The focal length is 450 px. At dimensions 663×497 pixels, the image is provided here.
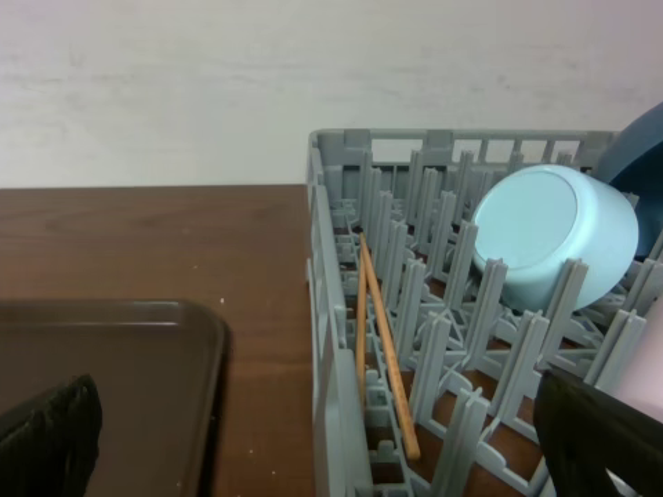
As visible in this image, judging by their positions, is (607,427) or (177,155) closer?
(607,427)

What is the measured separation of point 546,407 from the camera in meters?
0.094

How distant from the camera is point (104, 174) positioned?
22.73 inches

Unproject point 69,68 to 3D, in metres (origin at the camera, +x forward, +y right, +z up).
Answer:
(0.508, -0.310, 0.213)

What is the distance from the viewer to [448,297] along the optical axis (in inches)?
14.50

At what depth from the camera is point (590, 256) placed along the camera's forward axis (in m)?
0.305

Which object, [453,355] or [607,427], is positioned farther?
[453,355]

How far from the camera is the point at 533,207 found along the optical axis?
340 mm

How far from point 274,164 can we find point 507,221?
1.109 ft

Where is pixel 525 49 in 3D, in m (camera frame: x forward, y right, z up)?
(0.562, 0.238, 0.246)

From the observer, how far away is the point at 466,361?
31.9 cm

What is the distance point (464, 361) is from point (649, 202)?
219 millimetres

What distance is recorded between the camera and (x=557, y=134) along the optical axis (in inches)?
20.69

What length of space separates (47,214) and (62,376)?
28.7 centimetres

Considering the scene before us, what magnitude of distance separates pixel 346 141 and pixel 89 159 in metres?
0.336

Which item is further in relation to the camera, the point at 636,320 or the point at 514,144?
the point at 514,144

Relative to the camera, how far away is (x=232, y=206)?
55.4cm
